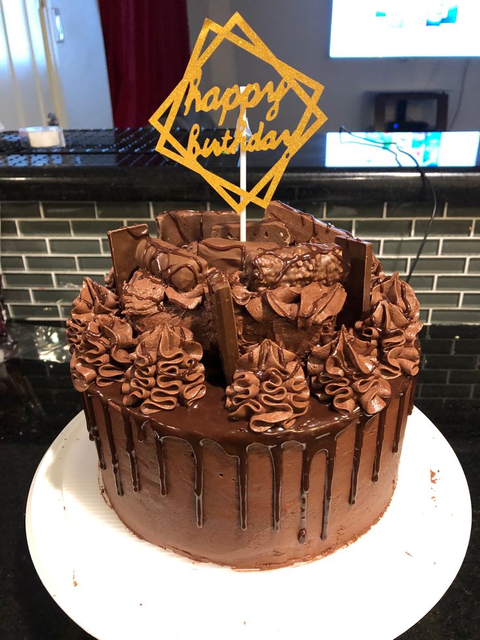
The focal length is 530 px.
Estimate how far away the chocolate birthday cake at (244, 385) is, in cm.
33.9
